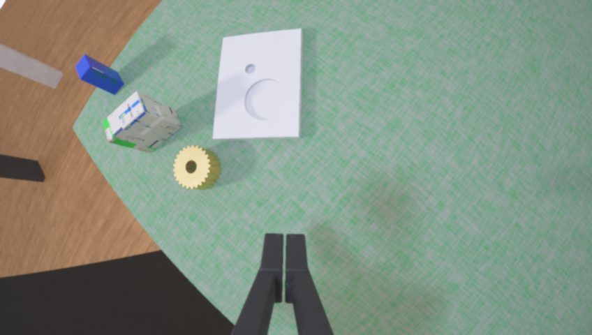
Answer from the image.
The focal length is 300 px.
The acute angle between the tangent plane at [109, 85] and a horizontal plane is 90 degrees.
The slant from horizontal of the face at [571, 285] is 0 degrees.
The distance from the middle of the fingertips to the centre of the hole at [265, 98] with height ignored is 11.9 centimetres.
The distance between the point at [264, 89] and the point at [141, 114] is 11.0 centimetres.
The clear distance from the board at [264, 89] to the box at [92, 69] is 13.1 centimetres.
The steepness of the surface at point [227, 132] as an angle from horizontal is 0 degrees.
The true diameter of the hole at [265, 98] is 3.9 centimetres.
